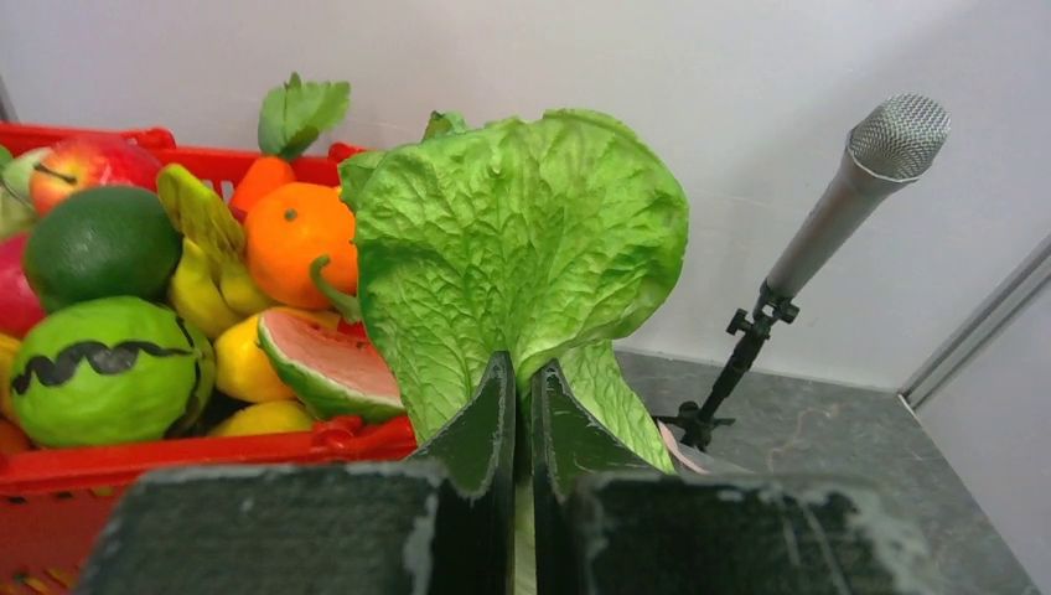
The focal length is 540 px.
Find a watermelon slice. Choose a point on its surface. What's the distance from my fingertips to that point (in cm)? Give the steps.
Where the fingertips would meet: at (527, 366), depth ≈ 14.9 cm
Watermelon slice: at (330, 365), depth ≈ 27.7 cm
Forward = object depth - fingertip depth = 27.7 - 14.9 = 12.8 cm
Right of the fingertips ≈ -10.4 cm
Down from the fingertips ≈ 1.6 cm
Distance = √(forward² + right² + down²) = √(12.8² + (-10.4)² + 1.6²) = 16.6 cm
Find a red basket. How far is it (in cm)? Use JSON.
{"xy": [63, 486], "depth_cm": 23.5}
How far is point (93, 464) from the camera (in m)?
0.235
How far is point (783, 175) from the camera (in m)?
0.601
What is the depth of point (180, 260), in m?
0.310
